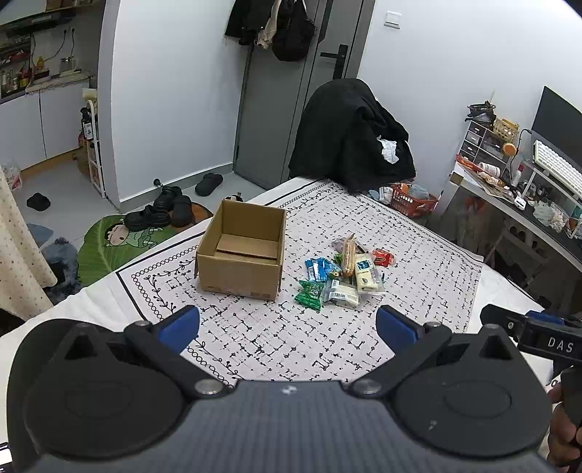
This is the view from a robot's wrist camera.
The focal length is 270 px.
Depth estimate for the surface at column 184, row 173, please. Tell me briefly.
Depth: 161.8 cm.

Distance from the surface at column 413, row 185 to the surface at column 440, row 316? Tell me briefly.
60.9 cm or so.

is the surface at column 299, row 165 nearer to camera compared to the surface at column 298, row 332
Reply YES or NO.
NO

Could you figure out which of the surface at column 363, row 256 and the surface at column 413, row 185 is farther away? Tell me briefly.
The surface at column 413, row 185, it's more distant.

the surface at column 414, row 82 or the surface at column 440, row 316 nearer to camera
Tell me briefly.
The surface at column 440, row 316 sits closer.

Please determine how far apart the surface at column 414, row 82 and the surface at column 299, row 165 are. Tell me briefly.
Roughly 72.2 cm.

